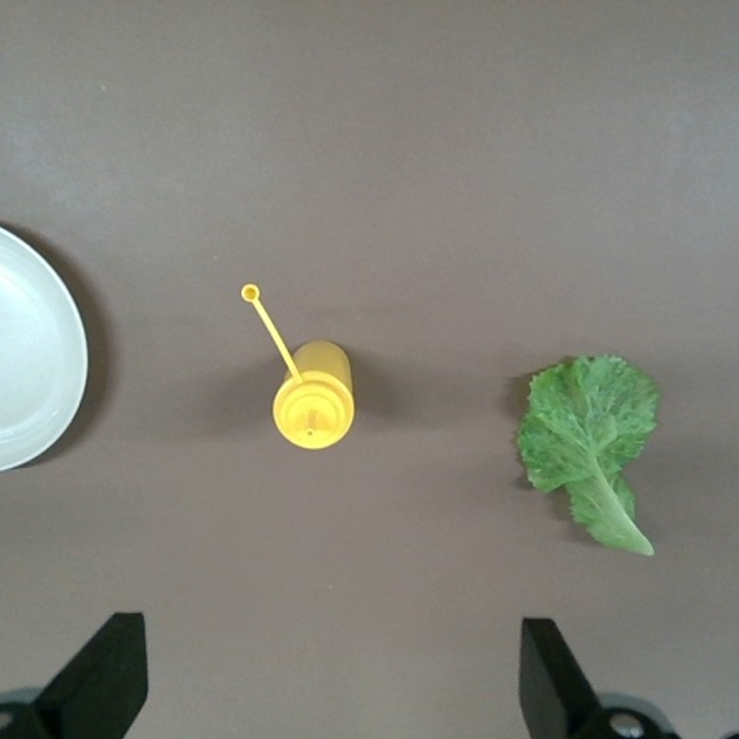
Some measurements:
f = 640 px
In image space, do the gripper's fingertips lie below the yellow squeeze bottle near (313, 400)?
yes
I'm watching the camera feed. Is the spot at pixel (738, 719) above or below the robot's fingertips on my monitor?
below
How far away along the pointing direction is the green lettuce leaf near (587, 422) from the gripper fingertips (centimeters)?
34.5 cm
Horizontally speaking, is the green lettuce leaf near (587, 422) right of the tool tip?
yes
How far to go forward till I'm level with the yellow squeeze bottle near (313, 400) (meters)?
0.208 m
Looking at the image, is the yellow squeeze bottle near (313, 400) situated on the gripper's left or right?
left
